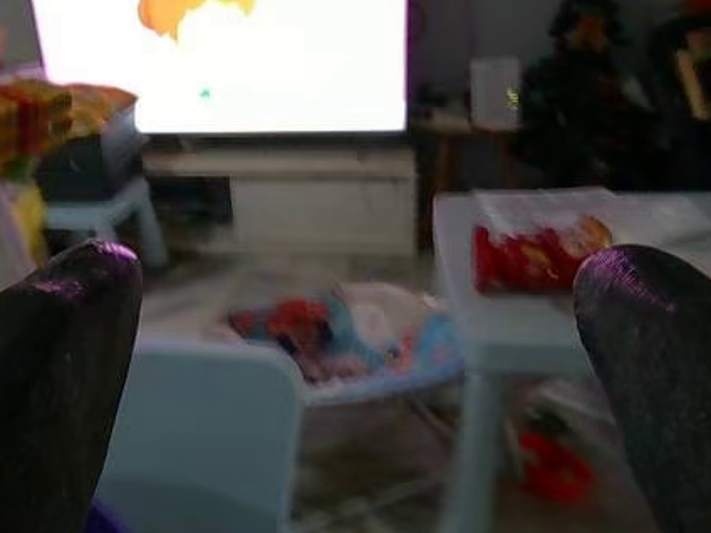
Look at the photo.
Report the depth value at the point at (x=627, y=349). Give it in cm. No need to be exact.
9 centimeters
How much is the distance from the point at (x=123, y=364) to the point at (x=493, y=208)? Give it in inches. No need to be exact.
47 inches
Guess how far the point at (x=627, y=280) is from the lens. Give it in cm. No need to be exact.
9 centimeters
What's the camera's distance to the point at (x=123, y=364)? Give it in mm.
93 millimeters
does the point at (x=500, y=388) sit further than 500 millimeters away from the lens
Yep
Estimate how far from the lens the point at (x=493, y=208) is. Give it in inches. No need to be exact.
49 inches
